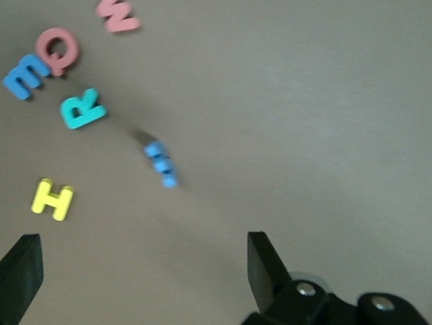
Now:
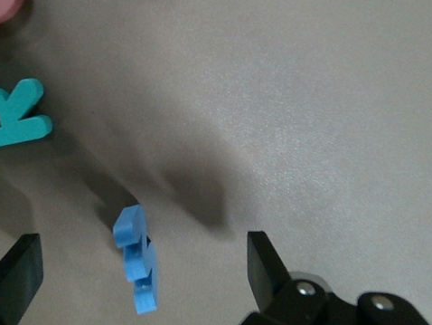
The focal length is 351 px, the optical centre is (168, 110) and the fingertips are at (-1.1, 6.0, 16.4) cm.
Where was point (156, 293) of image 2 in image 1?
[176, 179]
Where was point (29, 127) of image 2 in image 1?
[95, 112]
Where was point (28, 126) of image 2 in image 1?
[94, 111]
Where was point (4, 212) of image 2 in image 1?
[91, 158]
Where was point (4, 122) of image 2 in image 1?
[83, 112]
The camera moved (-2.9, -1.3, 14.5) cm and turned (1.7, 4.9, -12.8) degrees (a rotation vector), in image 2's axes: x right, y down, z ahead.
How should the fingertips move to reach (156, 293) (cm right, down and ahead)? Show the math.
Same point in image 1: (176, 179)
Lens distortion: small
Corrected for the turn = (176, 179) rotated by (-1.7, -4.9, 12.8) degrees = (129, 187)
Parallax in y = 187 − 293 = -106 px
Pixels from centre = 187 − 110 = 77 px
Depth = (focal length × move down − pixels from centre × move ahead) ÷ parallax = (351 × (-1.3) − 77 × 14.5) ÷ (-106) = (-456.3 − 1116.5) ÷ (-106) = -1572.8 ÷ (-106) = 14.8 cm
Right of the camera = (x − centre x) × depth ÷ focal length = (156 − 168) × 14.8 ÷ 351 = -0.5 cm
Down from the camera = (y − centre y) × depth ÷ focal length = (293 − 110) × 14.8 ÷ 351 = 7.7 cm
From the fingertips = (right, down, depth) − fingertips = (-0.5, 7.7, 14.8) − (-1.1, 6.0, 16.4) = (0.6, 1.7, -1.6) cm
If I closed now, would that point be between the fingertips? maybe
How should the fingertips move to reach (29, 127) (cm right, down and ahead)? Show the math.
Same point in image 1: (95, 112)
Lens distortion: small
Corrected for the turn = (95, 112) rotated by (-1.7, -4.9, 12.8) degrees = (64, 103)
Parallax in x = 64 − 29 = 35 px
Pixels from centre = 64 − 168 = -104 px
Depth = (focal length × move right − pixels from centre × move ahead) ÷ parallax = (351 × (-2.9) − (-104) × 14.5) ÷ 35 = (-1017.9 − (-1508)) ÷ 35 = 490.1 ÷ 35 = 14.0 cm
Right of the camera = (x − centre x) × depth ÷ focal length = (29 − 168) × 14.0 ÷ 351 = -5.5 cm
Down from the camera = (y − centre y) × depth ÷ focal length = (127 − 110) × 14.0 ÷ 351 = 0.7 cm
From the fingertips = (right, down, depth) − fingertips = (-5.5, 0.7, 14.0) − (-1.1, 6.0, 16.4) = (-4.4, -5.3, -2.4) cm
If I closed now, would that point be between the fingertips? no
